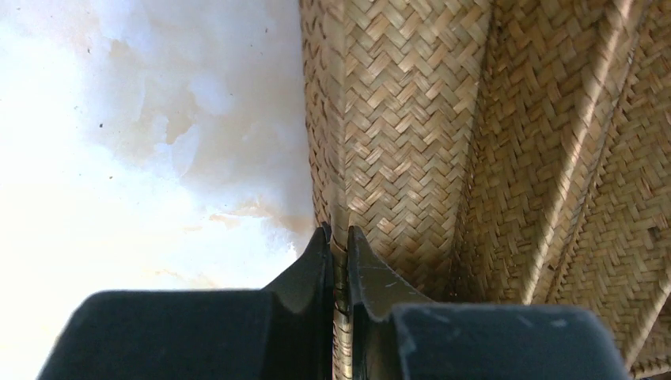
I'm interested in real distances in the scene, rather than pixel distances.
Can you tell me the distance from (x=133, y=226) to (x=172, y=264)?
1.04 inches

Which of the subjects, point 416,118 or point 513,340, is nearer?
point 513,340

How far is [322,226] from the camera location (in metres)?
0.139

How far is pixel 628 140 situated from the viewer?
5.33 inches

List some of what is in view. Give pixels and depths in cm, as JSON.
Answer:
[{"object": "wicker tray", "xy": [411, 119], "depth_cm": 14.9}]

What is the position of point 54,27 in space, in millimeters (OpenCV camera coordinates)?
(-95, -54, 112)

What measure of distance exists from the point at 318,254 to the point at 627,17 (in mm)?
114

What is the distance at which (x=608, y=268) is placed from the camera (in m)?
0.150

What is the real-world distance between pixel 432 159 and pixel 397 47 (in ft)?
0.173

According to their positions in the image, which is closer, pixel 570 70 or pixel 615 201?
pixel 570 70

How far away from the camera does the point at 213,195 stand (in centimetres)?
15.4

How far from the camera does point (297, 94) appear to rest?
0.478 feet

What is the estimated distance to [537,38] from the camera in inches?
4.71

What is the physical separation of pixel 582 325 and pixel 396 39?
0.406 feet

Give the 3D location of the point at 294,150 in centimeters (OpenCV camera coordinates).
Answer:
(-2.1, -1.8, 15.6)

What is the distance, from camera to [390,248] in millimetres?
173

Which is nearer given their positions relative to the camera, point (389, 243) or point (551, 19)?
point (551, 19)

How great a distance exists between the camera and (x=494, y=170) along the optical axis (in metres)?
0.149
